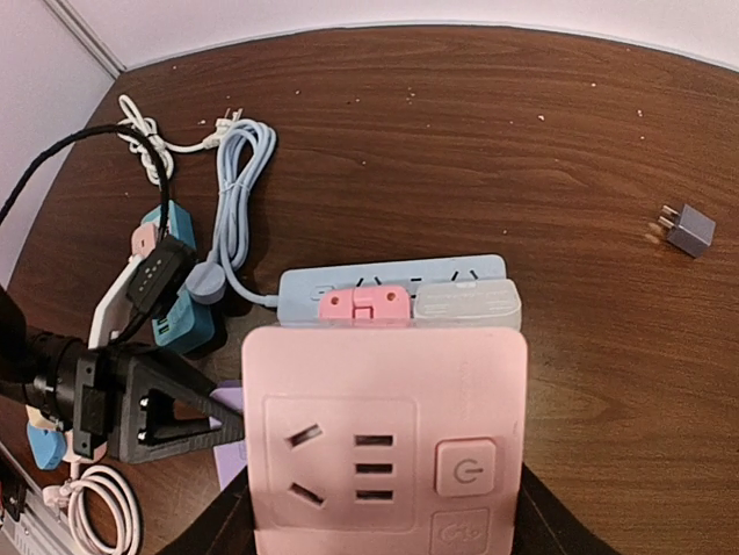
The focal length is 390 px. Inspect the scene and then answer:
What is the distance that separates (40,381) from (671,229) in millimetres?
480

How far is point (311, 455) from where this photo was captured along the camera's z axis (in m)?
0.074

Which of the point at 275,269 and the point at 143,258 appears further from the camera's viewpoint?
the point at 275,269

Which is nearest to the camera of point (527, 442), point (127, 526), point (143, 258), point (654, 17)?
point (143, 258)

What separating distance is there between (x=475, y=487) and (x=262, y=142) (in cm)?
39.8

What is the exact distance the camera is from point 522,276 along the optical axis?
11.47 inches

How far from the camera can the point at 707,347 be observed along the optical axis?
0.750 ft

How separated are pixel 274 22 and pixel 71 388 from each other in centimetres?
56.0

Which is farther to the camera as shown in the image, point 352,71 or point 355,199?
point 352,71

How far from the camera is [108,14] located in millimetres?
519

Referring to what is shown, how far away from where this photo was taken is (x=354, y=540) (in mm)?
72

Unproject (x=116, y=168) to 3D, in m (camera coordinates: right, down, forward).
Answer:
(-0.378, -0.161, 0.489)

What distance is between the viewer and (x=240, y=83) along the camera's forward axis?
47.9cm

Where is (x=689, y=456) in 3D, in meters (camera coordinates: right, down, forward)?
(0.239, 0.135, 0.205)

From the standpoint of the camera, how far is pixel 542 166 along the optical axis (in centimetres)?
32.1

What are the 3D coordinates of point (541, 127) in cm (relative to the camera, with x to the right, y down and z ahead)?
(16.5, -14.5, 33.7)

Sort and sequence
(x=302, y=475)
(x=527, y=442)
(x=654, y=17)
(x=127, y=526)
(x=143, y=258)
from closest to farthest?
(x=302, y=475) < (x=143, y=258) < (x=527, y=442) < (x=127, y=526) < (x=654, y=17)

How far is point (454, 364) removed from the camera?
75 mm

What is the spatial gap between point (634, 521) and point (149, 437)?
33.1cm

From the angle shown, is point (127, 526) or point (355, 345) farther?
point (127, 526)

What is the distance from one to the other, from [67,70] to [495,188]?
2.735 ft

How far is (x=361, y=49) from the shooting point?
1.447 ft

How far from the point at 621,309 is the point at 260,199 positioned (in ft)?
1.134
